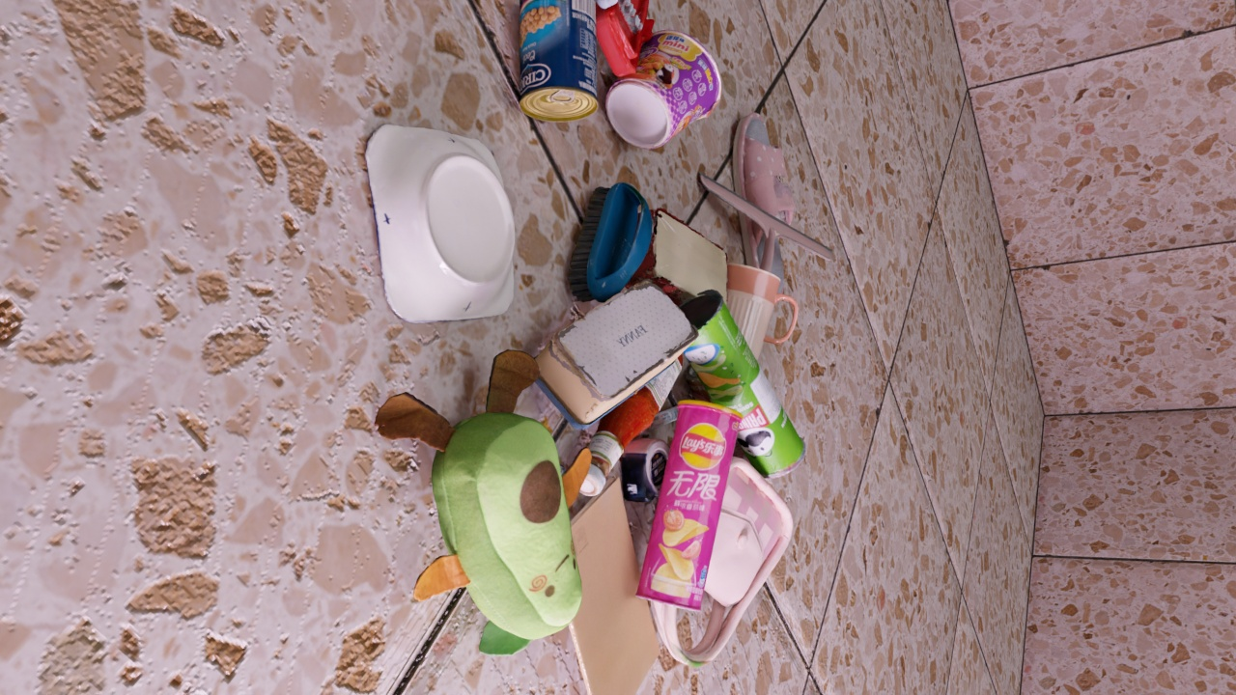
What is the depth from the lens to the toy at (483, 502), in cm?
72.8
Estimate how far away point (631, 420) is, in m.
0.882
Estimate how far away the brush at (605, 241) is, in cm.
91.4
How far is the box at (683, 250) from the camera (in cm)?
101.4
